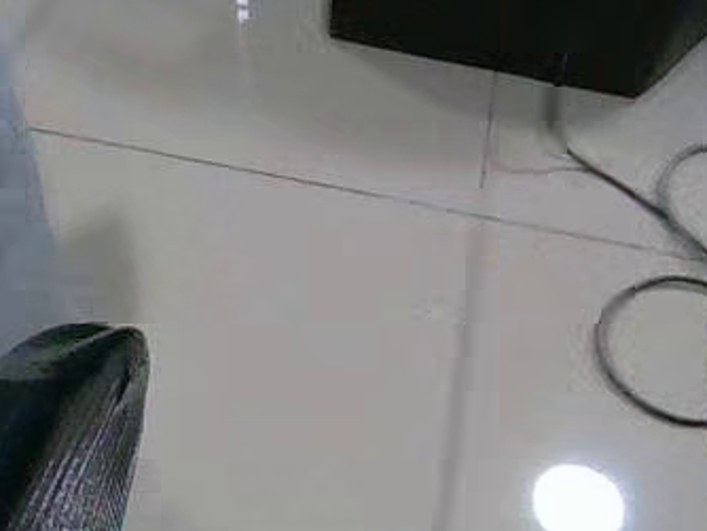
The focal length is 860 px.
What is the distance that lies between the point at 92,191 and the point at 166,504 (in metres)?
0.329

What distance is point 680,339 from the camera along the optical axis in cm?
80.0

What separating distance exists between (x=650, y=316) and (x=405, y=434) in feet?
0.885

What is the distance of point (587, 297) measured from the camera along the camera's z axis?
0.821 meters

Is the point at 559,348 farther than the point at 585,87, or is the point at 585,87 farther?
the point at 585,87

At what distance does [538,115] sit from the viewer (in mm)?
940

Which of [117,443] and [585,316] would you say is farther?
[585,316]

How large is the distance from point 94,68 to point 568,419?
2.022 ft

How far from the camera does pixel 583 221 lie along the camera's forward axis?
867mm

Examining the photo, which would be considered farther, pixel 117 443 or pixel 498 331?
pixel 498 331

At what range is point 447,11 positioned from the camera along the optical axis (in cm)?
92.2

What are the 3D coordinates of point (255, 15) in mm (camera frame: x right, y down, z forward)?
(-114, -288, 1000)

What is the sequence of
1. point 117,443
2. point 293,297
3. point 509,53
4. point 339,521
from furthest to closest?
1. point 509,53
2. point 293,297
3. point 339,521
4. point 117,443

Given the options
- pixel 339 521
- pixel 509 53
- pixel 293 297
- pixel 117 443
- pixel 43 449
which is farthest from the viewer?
pixel 509 53

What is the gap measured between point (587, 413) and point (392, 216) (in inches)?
10.50

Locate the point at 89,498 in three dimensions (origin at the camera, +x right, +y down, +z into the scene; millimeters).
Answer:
(-25, 22, 80)

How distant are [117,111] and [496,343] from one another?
18.21 inches

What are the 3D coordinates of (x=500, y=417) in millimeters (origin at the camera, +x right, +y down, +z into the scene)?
(129, 135, 748)

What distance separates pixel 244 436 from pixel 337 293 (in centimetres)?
16.5

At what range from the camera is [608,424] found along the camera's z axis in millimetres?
750

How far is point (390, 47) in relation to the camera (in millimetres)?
979

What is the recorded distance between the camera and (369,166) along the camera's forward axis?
888 millimetres

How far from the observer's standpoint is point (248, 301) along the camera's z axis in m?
0.797
